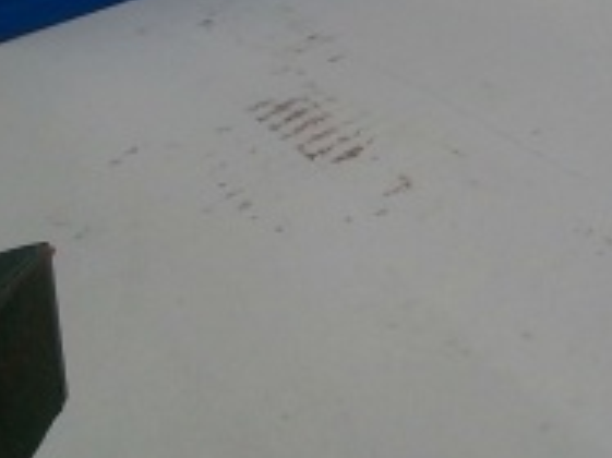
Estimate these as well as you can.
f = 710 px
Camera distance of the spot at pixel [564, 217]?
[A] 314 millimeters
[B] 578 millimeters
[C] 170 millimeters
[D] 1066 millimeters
[A] 314 millimeters
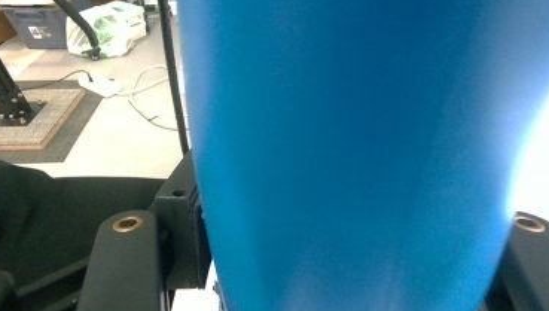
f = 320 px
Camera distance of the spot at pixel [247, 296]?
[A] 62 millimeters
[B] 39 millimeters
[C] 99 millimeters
[A] 62 millimeters
